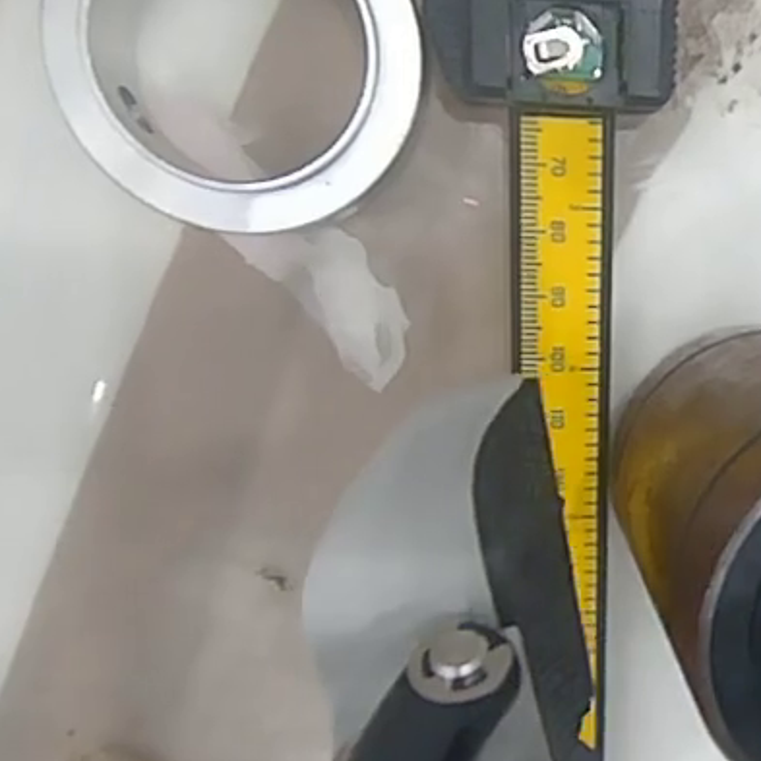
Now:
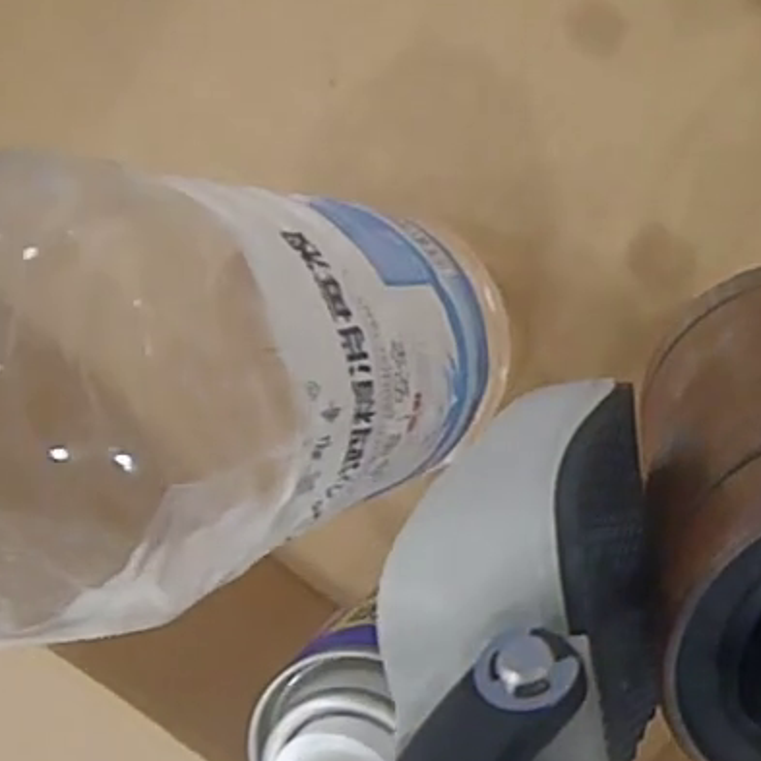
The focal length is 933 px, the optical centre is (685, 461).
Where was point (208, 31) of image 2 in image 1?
out of view
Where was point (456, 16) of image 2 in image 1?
out of view
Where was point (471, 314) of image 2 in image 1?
out of view
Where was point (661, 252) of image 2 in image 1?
out of view
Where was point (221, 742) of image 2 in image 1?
out of view
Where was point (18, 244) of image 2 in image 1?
out of view
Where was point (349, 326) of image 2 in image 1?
out of view
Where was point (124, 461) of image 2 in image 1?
out of view
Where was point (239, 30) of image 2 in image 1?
out of view
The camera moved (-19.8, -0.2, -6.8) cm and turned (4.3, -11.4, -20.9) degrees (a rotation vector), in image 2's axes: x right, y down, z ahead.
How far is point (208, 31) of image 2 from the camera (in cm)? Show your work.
Same point in image 1: out of view, so can't triangulate
Depth by eye ≈ 23.3 cm
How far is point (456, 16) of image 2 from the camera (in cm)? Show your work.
Same point in image 1: out of view, so can't triangulate
Depth by eye ≈ 22.7 cm
